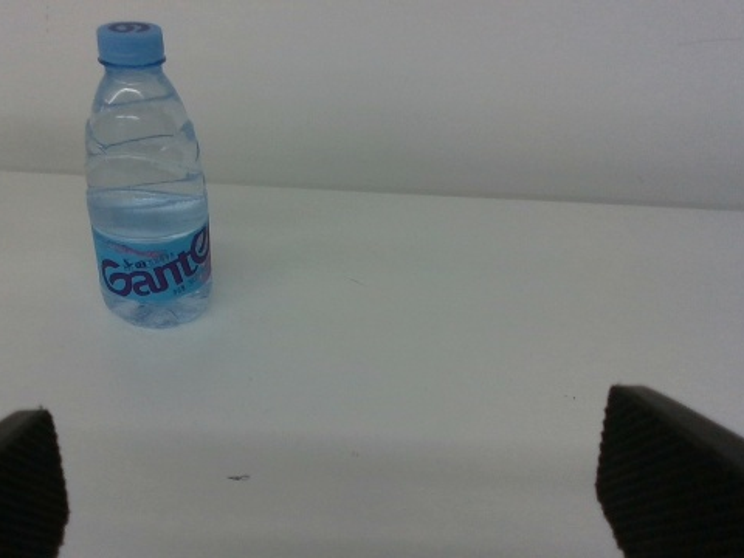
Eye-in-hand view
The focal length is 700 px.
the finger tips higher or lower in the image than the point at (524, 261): lower
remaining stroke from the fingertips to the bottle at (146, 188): 0.26 m
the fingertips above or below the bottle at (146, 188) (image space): below
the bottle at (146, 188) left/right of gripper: left
